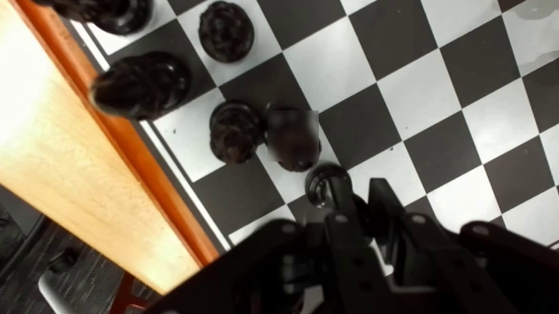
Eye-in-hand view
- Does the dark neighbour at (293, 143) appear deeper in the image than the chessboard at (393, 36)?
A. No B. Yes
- A
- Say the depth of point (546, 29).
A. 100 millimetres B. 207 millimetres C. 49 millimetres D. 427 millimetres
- B
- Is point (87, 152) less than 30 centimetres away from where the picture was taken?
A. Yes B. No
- A
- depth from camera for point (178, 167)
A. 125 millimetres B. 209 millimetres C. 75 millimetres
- B
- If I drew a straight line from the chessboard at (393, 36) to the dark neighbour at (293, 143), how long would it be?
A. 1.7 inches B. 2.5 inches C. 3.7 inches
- C
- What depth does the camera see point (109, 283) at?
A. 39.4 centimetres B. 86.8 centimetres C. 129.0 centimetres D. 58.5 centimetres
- C
